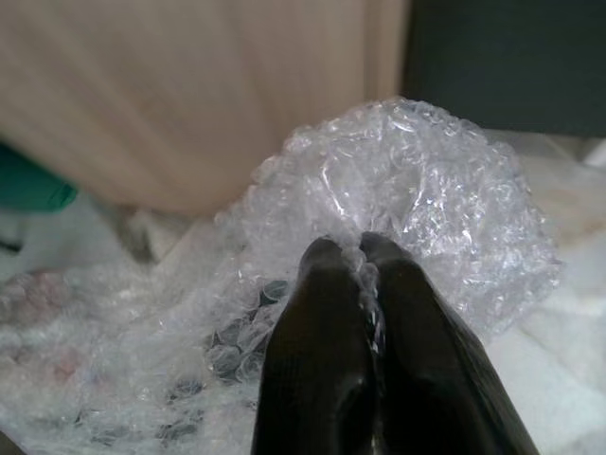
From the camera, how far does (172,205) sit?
2.496 ft

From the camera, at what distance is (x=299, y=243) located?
115mm

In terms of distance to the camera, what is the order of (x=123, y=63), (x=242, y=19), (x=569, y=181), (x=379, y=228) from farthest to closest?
(x=569, y=181), (x=123, y=63), (x=242, y=19), (x=379, y=228)

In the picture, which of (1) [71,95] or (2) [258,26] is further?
(1) [71,95]

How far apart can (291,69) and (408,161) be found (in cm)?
22.8

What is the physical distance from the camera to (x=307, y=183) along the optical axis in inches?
4.44

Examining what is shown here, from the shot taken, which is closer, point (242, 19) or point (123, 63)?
point (242, 19)

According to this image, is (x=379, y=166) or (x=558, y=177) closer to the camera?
(x=379, y=166)

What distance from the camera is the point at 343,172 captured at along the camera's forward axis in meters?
0.112

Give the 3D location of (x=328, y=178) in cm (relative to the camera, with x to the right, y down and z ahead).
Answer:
(0.7, -1.3, 11.0)

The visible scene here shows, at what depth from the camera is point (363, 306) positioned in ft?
0.215

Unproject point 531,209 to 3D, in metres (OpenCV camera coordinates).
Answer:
(0.074, -0.005, 0.124)

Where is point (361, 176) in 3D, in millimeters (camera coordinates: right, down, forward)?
(17, -14, 112)

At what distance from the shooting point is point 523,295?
0.122m

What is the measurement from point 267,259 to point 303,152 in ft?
0.118

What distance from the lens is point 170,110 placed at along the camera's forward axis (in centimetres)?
41.0

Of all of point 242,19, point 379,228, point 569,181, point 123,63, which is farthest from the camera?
point 569,181

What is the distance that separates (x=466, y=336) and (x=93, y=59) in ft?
1.300

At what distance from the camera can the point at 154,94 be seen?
1.266 feet

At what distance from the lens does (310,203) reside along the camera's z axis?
0.365ft

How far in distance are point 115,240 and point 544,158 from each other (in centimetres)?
98.7

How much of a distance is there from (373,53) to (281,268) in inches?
8.67

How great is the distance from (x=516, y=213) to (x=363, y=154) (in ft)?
0.168
